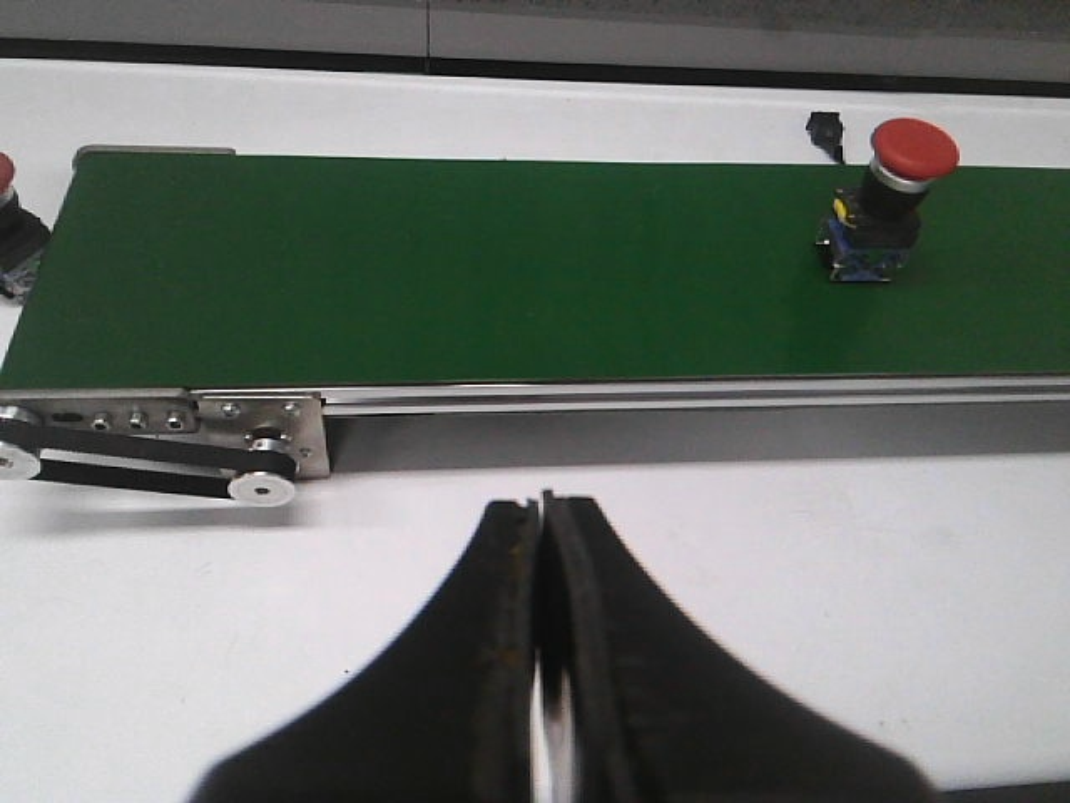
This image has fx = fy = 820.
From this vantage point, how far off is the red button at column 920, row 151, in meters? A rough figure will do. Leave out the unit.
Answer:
0.36
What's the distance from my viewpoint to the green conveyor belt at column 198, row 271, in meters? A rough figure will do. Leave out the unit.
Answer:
0.38
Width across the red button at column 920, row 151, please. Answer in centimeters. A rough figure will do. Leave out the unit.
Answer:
3
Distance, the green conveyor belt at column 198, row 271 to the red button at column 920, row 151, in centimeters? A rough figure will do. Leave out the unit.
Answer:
33
